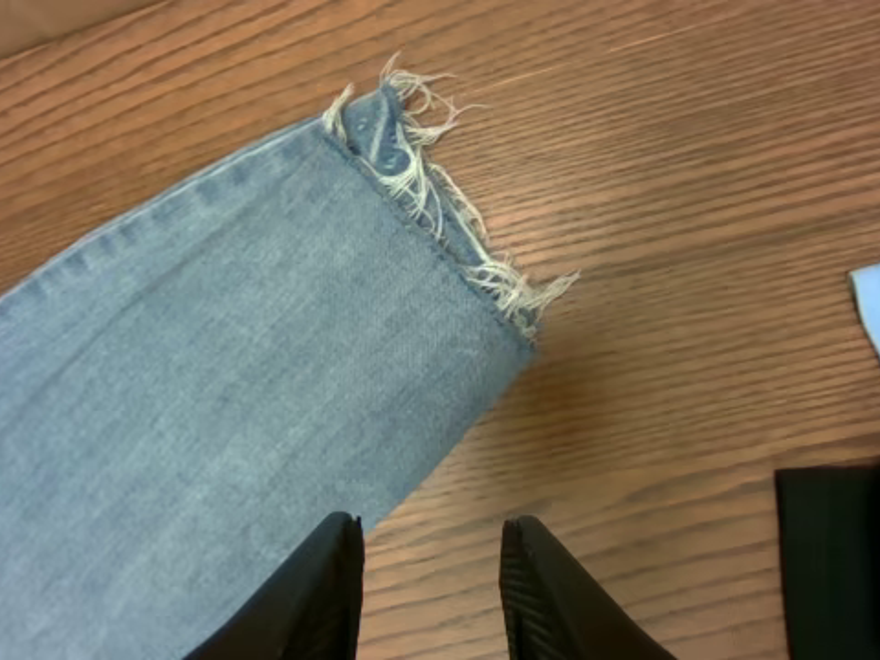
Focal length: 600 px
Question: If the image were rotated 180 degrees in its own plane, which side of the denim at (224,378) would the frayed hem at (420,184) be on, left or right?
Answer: left

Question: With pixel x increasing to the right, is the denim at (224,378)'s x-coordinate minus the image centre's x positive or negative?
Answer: negative

